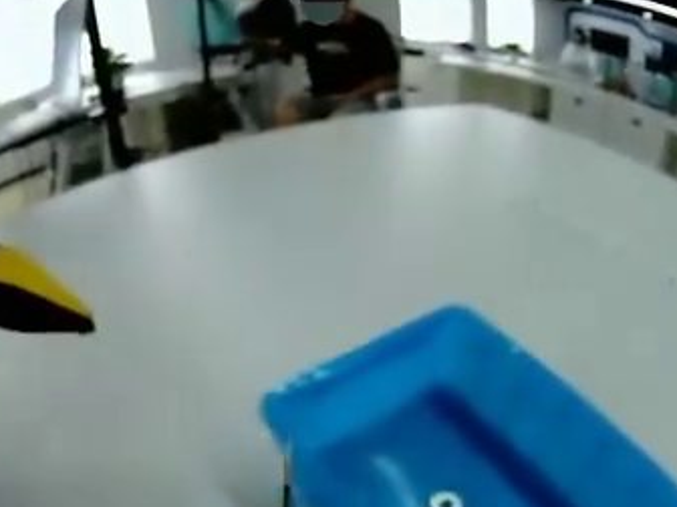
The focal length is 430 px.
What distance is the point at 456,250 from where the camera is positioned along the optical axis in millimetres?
385

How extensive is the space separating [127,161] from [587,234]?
2.781ft

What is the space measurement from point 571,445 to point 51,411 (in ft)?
0.98

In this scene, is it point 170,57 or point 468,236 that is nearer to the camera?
point 468,236

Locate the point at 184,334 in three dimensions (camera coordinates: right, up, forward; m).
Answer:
(-0.107, -0.056, 0.279)

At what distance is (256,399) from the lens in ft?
0.76

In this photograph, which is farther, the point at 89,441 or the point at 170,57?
the point at 170,57

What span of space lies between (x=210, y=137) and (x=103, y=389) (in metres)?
2.15

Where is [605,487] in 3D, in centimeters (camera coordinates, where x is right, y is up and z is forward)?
(12.9, -9.9, 14.7)

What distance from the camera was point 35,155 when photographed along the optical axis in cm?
310.5

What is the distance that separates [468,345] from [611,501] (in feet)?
0.37

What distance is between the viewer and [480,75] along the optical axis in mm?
2891

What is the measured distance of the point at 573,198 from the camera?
1.742ft

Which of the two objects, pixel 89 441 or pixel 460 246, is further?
pixel 460 246

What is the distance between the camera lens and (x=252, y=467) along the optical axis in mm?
191

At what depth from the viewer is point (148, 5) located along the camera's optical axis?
314.2 cm

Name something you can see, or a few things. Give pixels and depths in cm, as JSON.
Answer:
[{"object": "blue container", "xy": [534, 485], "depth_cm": 17.5}]

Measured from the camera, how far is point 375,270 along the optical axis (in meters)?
0.35
